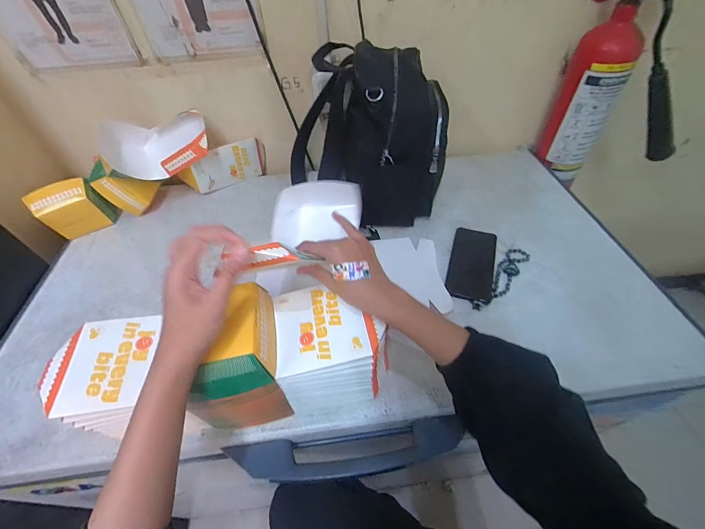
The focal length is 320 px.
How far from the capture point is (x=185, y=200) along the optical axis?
0.74 metres

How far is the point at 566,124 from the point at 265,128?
695 millimetres

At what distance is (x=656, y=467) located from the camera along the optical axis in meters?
0.60

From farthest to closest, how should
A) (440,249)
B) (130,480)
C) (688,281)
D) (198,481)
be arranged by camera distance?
1. (688,281)
2. (198,481)
3. (440,249)
4. (130,480)

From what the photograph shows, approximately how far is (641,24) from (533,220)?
0.40 meters

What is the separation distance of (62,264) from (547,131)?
110.8 centimetres

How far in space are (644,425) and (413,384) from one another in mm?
471

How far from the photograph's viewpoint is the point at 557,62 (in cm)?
72.3

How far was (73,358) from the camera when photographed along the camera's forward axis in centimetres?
34.1

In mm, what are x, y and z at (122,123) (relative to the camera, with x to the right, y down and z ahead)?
(-480, -294, 657)

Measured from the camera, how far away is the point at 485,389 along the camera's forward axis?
357 mm

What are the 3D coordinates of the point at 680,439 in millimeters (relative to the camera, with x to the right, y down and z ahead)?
(564, 301, 541)

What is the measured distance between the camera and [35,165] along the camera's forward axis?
0.70 metres

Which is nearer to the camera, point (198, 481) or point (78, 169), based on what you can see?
point (78, 169)

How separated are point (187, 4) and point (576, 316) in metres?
0.86

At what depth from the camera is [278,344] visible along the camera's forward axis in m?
0.36

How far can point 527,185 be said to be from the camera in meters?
0.71

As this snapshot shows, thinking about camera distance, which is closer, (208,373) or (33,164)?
(208,373)

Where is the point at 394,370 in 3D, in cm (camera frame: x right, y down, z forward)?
(6.0, 15.3, 45.4)

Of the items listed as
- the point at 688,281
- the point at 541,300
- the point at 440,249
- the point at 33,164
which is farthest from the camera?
the point at 688,281

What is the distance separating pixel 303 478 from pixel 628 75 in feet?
3.02

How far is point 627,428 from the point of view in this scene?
59.4 centimetres

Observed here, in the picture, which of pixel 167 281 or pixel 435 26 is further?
pixel 435 26
